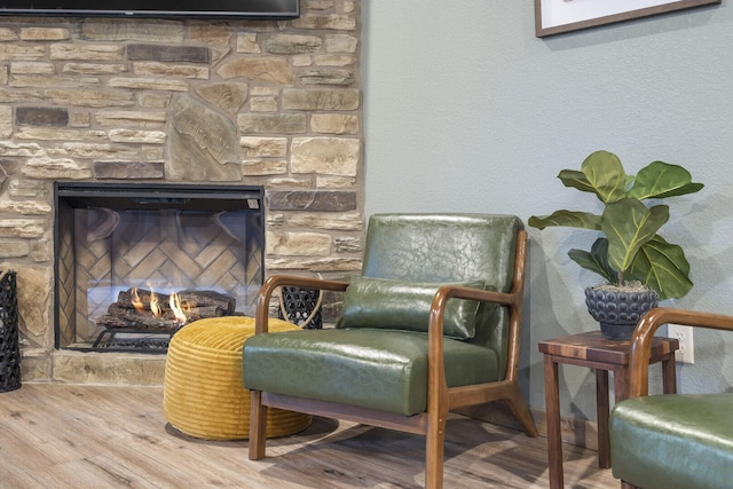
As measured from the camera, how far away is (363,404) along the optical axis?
1.97 m

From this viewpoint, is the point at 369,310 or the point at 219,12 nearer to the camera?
the point at 369,310

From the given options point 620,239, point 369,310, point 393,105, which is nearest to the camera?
point 620,239

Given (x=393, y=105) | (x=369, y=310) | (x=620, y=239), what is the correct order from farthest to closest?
(x=393, y=105)
(x=369, y=310)
(x=620, y=239)

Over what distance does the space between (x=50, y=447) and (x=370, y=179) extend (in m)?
1.63

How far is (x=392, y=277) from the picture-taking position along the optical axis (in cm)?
263

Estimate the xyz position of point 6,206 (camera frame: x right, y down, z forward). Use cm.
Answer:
(-159, -17, 328)

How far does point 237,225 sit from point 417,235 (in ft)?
3.93

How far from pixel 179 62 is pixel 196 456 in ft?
5.74

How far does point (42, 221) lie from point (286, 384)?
174 cm

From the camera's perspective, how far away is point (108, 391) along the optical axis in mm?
3184

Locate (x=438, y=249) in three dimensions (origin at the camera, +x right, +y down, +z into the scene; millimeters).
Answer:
(251, 16, 2604)

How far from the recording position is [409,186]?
3.09 metres

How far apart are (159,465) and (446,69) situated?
5.91 ft

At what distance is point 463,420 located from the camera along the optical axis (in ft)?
9.29

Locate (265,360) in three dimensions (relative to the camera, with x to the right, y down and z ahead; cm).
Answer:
(-30, 34, 217)

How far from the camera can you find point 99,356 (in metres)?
3.30

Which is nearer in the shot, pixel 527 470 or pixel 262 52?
pixel 527 470

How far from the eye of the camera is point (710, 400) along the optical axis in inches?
58.8

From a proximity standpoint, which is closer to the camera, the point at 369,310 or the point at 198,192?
the point at 369,310

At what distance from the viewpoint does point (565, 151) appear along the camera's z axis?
2557 millimetres

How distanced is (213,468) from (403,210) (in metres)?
1.36

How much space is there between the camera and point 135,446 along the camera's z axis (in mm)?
2432
